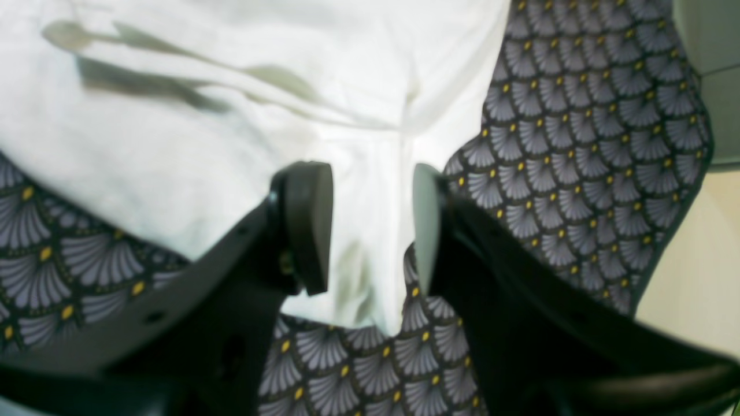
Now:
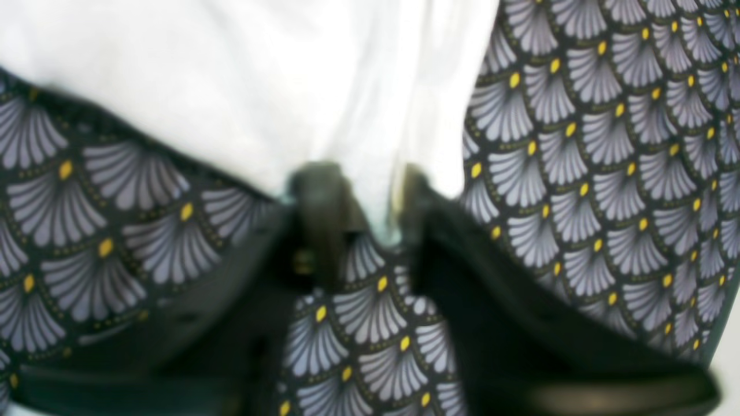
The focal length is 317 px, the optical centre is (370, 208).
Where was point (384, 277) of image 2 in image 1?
[346, 366]
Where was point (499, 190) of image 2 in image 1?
[430, 306]
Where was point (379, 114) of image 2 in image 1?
[354, 260]
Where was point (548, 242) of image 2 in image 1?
[461, 342]
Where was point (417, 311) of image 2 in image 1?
[368, 392]
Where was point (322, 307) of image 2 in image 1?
[300, 388]
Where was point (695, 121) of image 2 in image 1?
[561, 260]
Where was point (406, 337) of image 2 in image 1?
[358, 412]
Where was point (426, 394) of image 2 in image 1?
out of view
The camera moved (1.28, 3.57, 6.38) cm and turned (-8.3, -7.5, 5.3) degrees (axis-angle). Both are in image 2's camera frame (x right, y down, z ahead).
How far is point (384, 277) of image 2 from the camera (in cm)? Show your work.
Same point in image 1: (346, 366)
Lens distortion: small
Without the rotation = (346, 366) rotated by (8.3, 7.5, -5.3) degrees = (400, 312)
Parallax in y = 312 − 277 = 35 px
Pixels from centre = 312 − 208 = 104 px
Depth = (focal length × move down − pixels from centre × move ahead) ÷ parallax = (317 × 3.57 − 104 × 6.38) ÷ 35 = (1131.69 − 663.52) ÷ 35 = 468.17 ÷ 35 = 13.4 cm
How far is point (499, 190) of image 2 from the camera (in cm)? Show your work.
Same point in image 1: (430, 306)
Lens distortion: small
Without the rotation = (430, 306) rotated by (8.3, 7.5, -5.3) degrees = (478, 252)
Parallax in y = 252 − 190 = 62 px
Pixels from centre = 252 − 208 = 44 px
Depth = (focal length × move down − pixels from centre × move ahead) ÷ parallax = (317 × 3.57 − 44 × 6.38) ÷ 62 = (1131.69 − 280.72) ÷ 62 = 850.97 ÷ 62 = 13.7 cm
